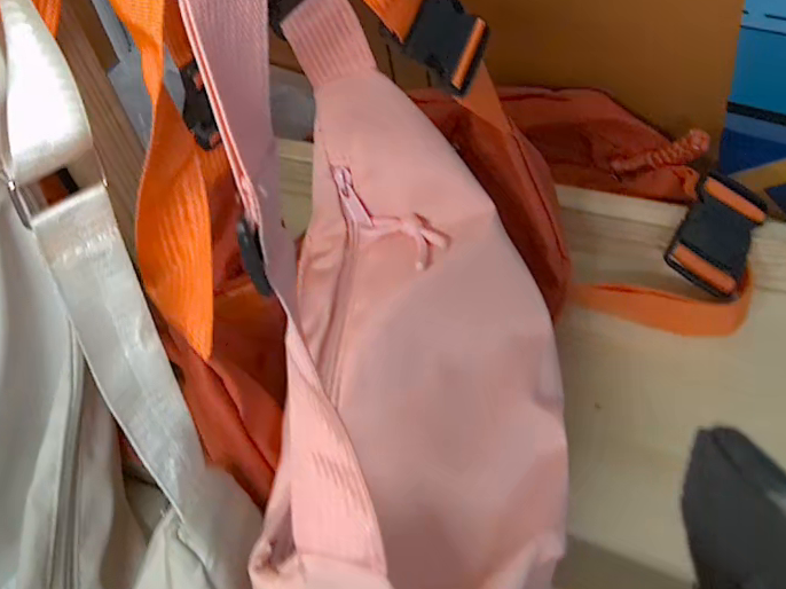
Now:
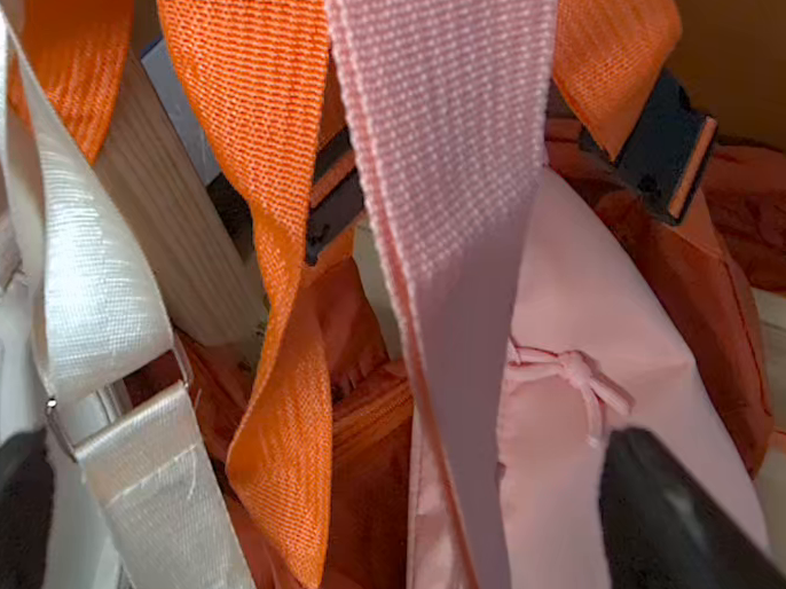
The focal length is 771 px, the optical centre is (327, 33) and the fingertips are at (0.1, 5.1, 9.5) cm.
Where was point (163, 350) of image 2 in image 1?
[86, 149]
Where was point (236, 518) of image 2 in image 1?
[147, 300]
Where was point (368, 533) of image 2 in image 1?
[261, 357]
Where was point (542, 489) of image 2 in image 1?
[381, 311]
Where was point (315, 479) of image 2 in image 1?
[201, 268]
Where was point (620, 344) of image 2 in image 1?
[443, 204]
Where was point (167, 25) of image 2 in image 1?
out of view
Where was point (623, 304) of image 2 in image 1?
[441, 171]
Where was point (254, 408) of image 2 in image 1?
[150, 203]
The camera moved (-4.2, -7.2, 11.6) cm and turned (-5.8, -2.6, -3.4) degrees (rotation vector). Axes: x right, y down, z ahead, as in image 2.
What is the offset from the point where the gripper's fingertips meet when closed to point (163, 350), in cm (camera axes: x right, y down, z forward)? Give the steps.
Same point in image 1: (86, 149)
Lens distortion: small
Corrected for the turn = (86, 149) rotated by (5.8, 2.6, 3.4) degrees = (122, 56)
Disparity in y = 56 - 350 = -294 px
Pixels from centre = 56 - 33 = 23 px
Depth = (focal length · move down - pixels from centre · move ahead) / disparity = (771 · (-7.2) - 23 · 11.6) / (-294) = (-5551.2 - 266.8) / (-294) = -5818 / (-294) = 19.8 cm
Right of the camera ≈ -4.2 cm
Down from the camera ≈ 7.6 cm
From the fingertips = (right, down, depth) - fingertips = (-4.2, 7.6, 19.8) - (0.1, 5.1, 9.5) = (-4.3, 2.5, 10.3) cm
Is that point where the fingertips would close? no
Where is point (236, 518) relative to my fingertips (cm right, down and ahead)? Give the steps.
Same point in image 1: (147, 300)
Lens distortion: small
Corrected for the turn = (147, 300) rotated by (5.8, 2.6, 3.4) degrees = (175, 204)
Disparity in y = 204 - 518 = -314 px
Pixels from centre = 204 - 33 = 171 px
Depth = (focal length · move down - pixels from centre · move ahead) / disparity = (771 · (-7.2) - 171 · 11.6) / (-314) = (-5551.2 - 1983.6) / (-314) = -7534.8 / (-314) = 24.0 cm
Right of the camera ≈ -2.8 cm
Down from the camera ≈ 14.1 cm
From the fingertips = (right, down, depth) - fingertips = (-2.8, 14.1, 24.0) - (0.1, 5.1, 9.5) = (-2.9, 9.0, 14.5) cm
Is that point where the fingertips would close? no
